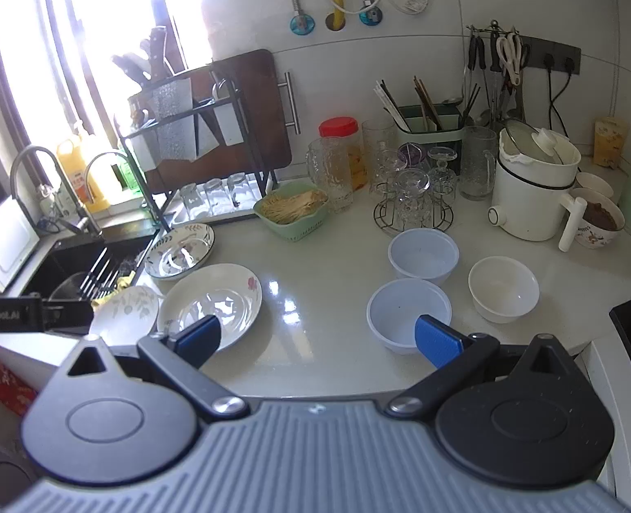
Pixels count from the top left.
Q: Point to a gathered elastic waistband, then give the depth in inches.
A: not in frame
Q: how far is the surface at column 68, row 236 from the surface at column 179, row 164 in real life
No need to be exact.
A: approximately 27in
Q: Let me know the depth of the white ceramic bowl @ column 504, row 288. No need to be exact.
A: approximately 17in
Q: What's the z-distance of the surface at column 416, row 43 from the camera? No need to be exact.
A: approximately 21in
